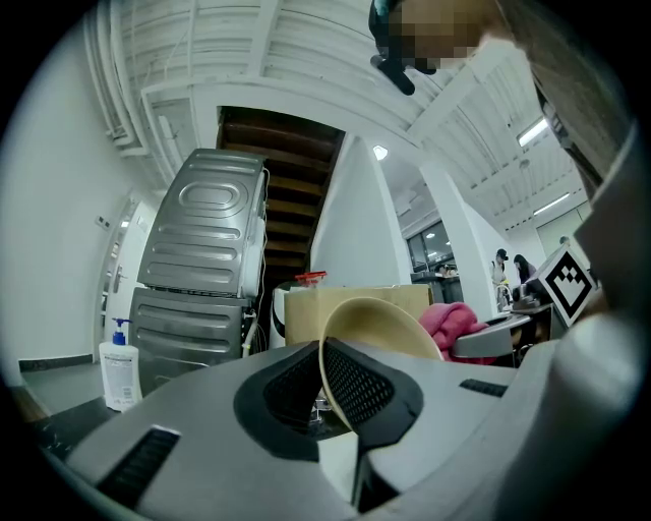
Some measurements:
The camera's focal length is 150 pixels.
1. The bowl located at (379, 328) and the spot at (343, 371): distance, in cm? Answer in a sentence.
A string stretched from the bowl located at (379, 328) to the spot at (343, 371) would measure 7.3 cm.
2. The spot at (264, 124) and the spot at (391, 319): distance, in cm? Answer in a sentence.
A string stretched from the spot at (264, 124) to the spot at (391, 319) would measure 184.3 cm.
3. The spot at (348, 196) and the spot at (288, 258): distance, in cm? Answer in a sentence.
A string stretched from the spot at (348, 196) to the spot at (288, 258) would measure 123.7 cm.
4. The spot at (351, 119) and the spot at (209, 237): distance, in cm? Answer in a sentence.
A string stretched from the spot at (351, 119) to the spot at (209, 237) would measure 148.8 cm.
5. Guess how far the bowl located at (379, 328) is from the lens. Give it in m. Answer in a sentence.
The camera sees the bowl located at (379, 328) at a depth of 0.143 m.
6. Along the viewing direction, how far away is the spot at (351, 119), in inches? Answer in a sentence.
The spot at (351, 119) has a depth from the camera of 43.0 in.
